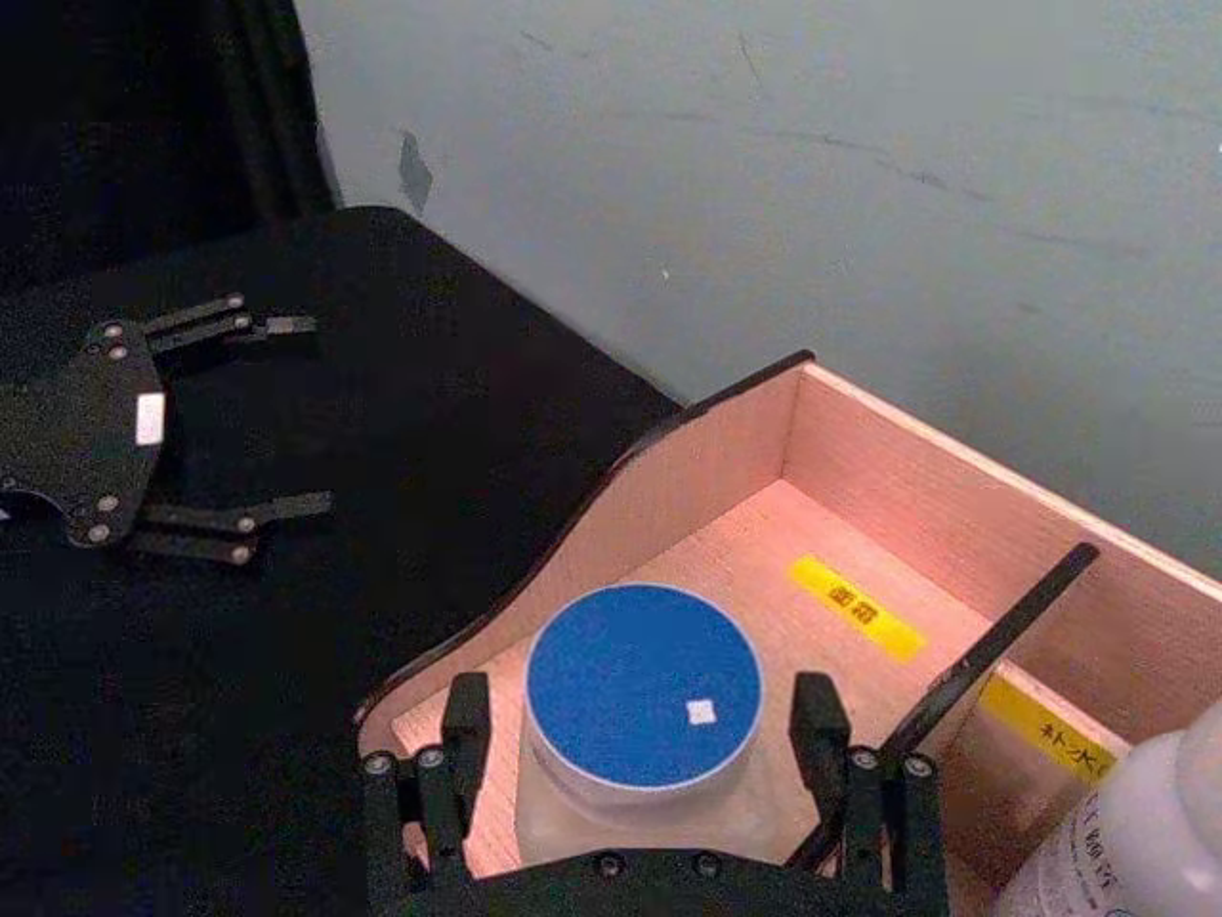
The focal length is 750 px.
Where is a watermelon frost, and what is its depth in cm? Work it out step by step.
Position in the image: (644, 694)
Edges: (523, 724), (758, 718)
Apparent size = sqrt((758 - 523)**2 + (724 - 718)**2) = 235 px
Actual size ~ 4.4 cm
Distance = focal length * actual size / apparent size = 750 * 4.4 / 235 = 14.0 cm
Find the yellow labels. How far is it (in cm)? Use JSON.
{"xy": [858, 604], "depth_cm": 25.3}
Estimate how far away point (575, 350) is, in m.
0.54
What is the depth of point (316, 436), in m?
0.47
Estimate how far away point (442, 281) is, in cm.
61.8
